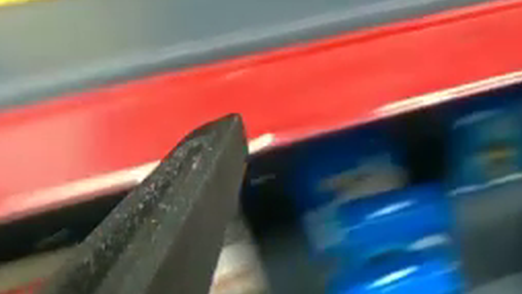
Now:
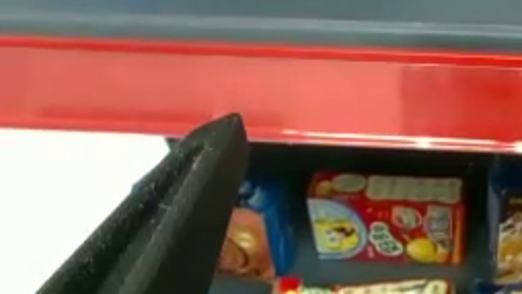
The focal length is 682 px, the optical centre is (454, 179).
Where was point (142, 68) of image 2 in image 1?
out of view
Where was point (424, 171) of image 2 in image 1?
[54, 247]
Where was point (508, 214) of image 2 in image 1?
hidden
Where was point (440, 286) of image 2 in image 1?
out of view
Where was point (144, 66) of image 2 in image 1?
out of view
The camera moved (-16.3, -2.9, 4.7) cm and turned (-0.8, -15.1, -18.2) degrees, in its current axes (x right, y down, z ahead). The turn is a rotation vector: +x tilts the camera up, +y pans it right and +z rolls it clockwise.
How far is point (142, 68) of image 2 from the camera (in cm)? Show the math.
Same point in image 1: out of view, so can't triangulate
Estimated depth ≈ 25.5 cm
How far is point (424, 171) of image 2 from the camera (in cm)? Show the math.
Same point in image 1: (54, 247)
Lens distortion: small
Without the rotation = (54, 247) rotated by (0.8, 15.1, 18.2) degrees = (266, 143)
Shift in x = 266 - 424 = -158 px
Pixels from centre = 266 - 454 = -188 px
Depth = (focal length * move right - pixels from centre * move ahead) / shift = (682 * (-16.3) - (-188) * 4.7) / (-158) = (-11116.6 - (-883.6)) / (-158) = -10233 / (-158) = 64.8 cm
